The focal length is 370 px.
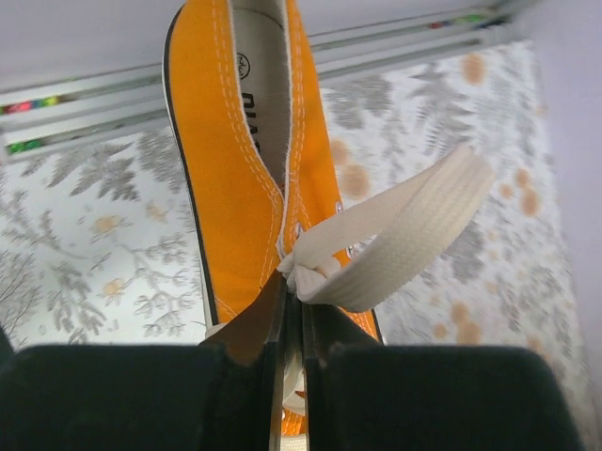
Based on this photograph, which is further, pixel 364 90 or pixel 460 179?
pixel 364 90

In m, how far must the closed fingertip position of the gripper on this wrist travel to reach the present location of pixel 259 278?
0.014

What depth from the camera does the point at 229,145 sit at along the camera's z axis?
143 millimetres

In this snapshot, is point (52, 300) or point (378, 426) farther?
point (52, 300)

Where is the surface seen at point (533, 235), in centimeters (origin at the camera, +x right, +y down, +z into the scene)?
(34.8, 0.7, 54.7)

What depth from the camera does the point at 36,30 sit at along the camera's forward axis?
0.302m

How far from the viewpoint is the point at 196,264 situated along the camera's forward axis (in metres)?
0.354

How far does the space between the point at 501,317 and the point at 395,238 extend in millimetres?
529

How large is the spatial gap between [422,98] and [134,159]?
341 millimetres

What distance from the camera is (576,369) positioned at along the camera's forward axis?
0.607 metres

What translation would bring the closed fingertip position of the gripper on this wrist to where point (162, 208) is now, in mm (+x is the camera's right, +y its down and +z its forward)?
(-127, -40, 190)

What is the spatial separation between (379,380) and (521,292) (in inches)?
23.96

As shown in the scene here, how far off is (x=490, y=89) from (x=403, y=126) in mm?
160

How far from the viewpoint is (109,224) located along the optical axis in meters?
0.323

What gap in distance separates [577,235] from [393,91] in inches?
14.94

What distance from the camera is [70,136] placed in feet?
1.059

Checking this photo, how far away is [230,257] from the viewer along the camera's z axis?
15.0cm

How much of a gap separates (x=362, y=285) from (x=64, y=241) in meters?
0.307

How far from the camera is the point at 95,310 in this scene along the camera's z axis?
1.057 ft

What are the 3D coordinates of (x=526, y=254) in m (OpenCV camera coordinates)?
(0.334, 0.035, 0.542)

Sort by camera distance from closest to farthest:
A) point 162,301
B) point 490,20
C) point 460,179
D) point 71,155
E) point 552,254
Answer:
point 460,179 → point 71,155 → point 162,301 → point 490,20 → point 552,254

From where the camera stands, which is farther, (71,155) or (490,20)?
(490,20)

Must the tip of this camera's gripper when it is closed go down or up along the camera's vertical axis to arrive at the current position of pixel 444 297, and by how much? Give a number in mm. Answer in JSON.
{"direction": "down", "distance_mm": 70}

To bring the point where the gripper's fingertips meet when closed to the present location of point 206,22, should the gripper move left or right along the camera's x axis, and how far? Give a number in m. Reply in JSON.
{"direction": "left", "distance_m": 0.033}

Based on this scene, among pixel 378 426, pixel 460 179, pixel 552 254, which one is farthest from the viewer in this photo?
pixel 552 254

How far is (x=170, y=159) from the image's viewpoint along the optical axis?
34.0 cm

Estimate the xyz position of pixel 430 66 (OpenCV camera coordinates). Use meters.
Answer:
(0.160, -0.207, 0.455)
